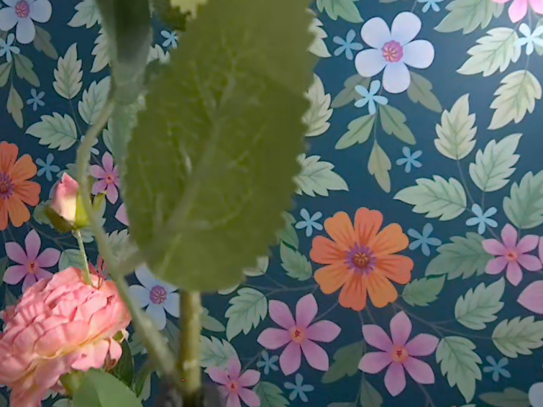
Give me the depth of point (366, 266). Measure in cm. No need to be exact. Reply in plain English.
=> I'd say 65 cm.
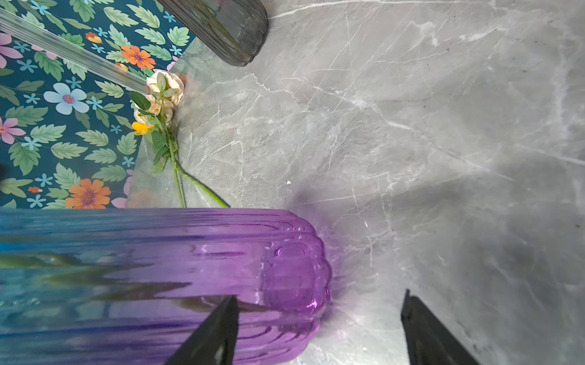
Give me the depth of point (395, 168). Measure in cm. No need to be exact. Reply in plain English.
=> I'd say 17 cm.
